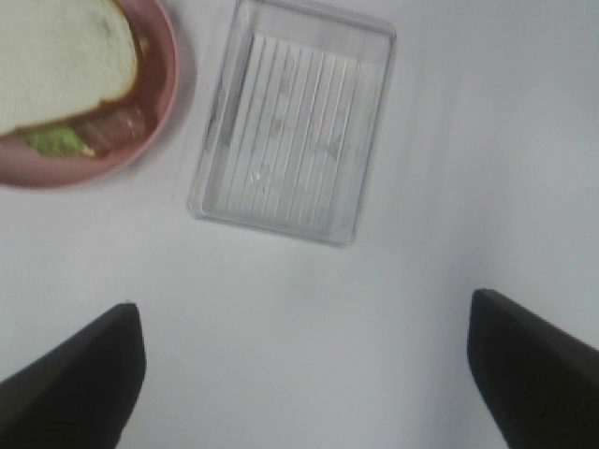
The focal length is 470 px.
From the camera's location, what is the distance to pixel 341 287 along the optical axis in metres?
0.41

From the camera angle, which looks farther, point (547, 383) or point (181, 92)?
point (181, 92)

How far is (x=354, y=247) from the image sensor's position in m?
0.42

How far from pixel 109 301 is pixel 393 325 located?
24.2cm

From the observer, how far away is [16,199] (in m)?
0.38

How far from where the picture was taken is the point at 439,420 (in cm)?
41.6

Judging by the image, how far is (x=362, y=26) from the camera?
435 millimetres

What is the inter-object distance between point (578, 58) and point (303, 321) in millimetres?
371

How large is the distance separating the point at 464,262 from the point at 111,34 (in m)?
0.35

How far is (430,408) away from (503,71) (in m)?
0.32

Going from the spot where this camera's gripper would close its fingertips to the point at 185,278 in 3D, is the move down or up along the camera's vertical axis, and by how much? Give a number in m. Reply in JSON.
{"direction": "down", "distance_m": 0.028}

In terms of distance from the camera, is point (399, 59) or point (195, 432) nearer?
point (195, 432)

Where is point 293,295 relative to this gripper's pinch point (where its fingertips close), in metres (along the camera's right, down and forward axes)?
(-0.006, 0.045, 0.287)

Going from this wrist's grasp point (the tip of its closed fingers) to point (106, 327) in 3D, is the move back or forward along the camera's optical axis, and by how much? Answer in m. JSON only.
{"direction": "back", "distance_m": 0.019}

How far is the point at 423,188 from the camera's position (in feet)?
1.42

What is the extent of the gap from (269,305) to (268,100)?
0.593 ft

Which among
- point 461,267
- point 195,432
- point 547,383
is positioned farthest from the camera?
point 461,267

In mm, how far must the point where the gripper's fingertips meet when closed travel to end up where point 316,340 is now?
299

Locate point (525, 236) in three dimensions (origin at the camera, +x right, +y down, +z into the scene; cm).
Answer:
(21.2, 2.6, 44.2)

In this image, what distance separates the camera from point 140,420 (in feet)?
1.25

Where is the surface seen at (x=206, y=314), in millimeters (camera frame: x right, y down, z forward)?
(-79, 90, 395)

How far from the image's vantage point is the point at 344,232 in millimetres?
418

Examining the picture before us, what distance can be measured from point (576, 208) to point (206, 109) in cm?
35.8

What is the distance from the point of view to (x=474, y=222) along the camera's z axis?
436mm

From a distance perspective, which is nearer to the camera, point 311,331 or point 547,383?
point 547,383

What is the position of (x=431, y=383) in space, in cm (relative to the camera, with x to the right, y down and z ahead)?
(11.7, 15.6, 41.8)

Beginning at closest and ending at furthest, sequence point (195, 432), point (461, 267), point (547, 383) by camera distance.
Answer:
1. point (547, 383)
2. point (195, 432)
3. point (461, 267)
